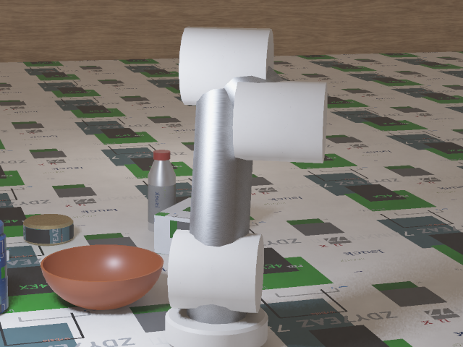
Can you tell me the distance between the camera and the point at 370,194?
2.194 m

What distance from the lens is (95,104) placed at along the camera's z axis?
3.222 m

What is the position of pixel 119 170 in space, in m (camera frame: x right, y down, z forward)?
(-0.245, -0.007, 2.373)

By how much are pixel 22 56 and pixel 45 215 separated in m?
2.398

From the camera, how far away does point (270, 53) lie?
1.398 metres

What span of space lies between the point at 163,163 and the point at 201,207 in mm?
521

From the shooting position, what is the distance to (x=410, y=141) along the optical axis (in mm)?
2738

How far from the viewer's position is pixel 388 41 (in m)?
4.611

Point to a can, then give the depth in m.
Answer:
(48, 229), 1.802 m

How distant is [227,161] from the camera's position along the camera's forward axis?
136.7cm

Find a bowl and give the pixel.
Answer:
(102, 269)

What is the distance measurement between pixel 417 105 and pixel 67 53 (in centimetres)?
153.5

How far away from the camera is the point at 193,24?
433.7 cm

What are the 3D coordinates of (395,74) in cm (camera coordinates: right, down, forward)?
(60.3, -36.6, 397.6)

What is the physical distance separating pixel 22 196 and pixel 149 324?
755mm

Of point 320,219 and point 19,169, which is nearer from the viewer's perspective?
point 320,219

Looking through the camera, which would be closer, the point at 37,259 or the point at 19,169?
the point at 37,259

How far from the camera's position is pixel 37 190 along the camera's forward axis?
7.167 feet

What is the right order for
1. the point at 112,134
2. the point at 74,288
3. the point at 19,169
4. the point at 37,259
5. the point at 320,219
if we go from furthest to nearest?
the point at 112,134, the point at 19,169, the point at 320,219, the point at 37,259, the point at 74,288
